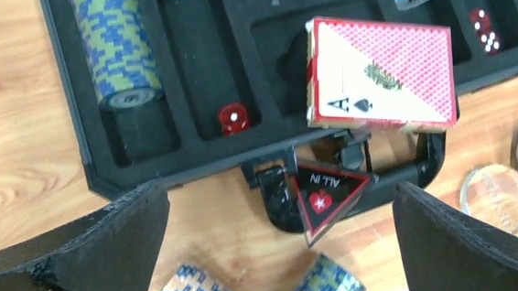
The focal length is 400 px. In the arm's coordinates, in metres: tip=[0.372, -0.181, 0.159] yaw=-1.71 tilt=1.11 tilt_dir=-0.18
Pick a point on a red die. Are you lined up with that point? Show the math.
Red die: pixel (232, 113)
Going straight down, the gripper lands at: (262, 206)
Error right in the image: about -0.022 m
Error up in the image: about 0.056 m
Image right, in the arm's axes = (cos(yaw), sin(yaw)) = (cos(-1.71), sin(-1.71)) = (-0.139, -0.990)
Image up, in the arm's axes = (-sin(yaw), cos(yaw)) = (0.990, -0.139)
Move = error right * image right + error up * image up = -0.022 * (-0.139, -0.990) + 0.056 * (0.990, -0.139) = (0.058, 0.014) m
Target = tip + move = (0.372, -0.181) + (0.058, 0.014) = (0.430, -0.167) m
Length of the move = sqrt(0.058^2 + 0.014^2) = 0.060 m
Lined up (within 0.02 m)? 0.060 >= 0.02, so no
